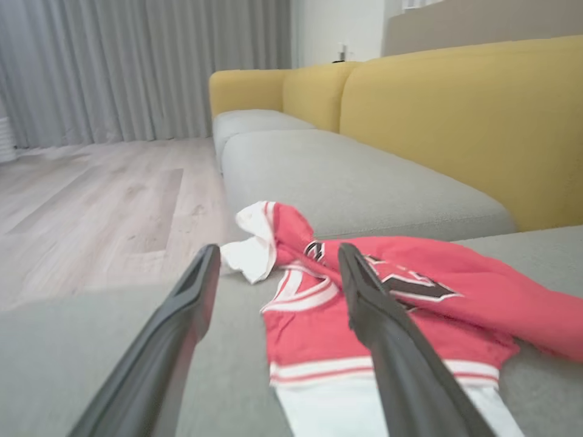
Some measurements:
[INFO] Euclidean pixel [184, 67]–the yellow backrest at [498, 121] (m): 3.19
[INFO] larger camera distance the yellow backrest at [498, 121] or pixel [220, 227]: pixel [220, 227]
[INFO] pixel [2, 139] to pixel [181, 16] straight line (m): 1.98
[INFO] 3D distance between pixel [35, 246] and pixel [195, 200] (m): 0.72
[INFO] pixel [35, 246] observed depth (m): 1.12
